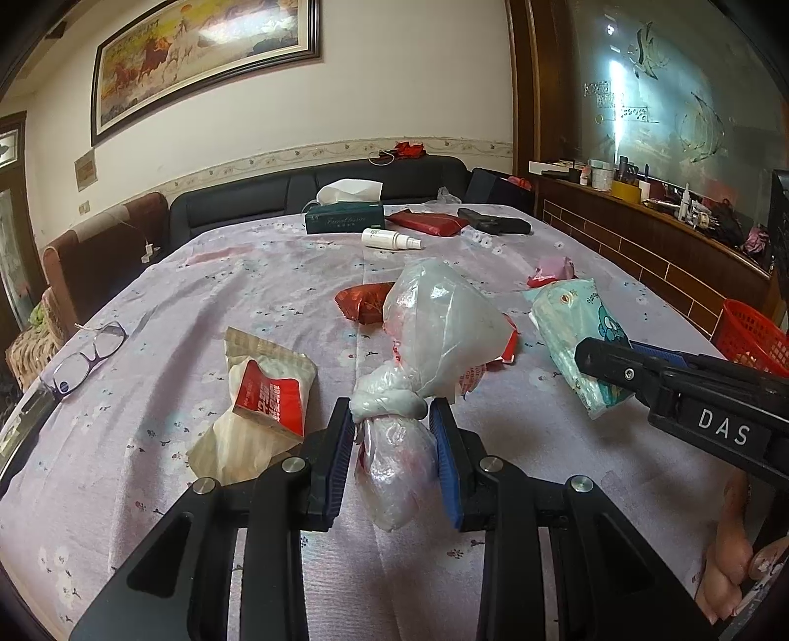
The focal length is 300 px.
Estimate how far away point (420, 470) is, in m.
0.091
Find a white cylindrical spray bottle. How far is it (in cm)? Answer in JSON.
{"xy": [390, 239], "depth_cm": 44.8}
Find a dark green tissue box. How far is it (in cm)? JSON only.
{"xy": [345, 212], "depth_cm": 50.8}
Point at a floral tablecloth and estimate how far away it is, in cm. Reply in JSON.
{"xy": [197, 276], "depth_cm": 41.3}
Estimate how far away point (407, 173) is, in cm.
145.8
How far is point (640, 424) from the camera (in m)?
0.158
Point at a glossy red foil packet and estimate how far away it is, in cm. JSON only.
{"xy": [363, 301], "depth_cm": 26.3}
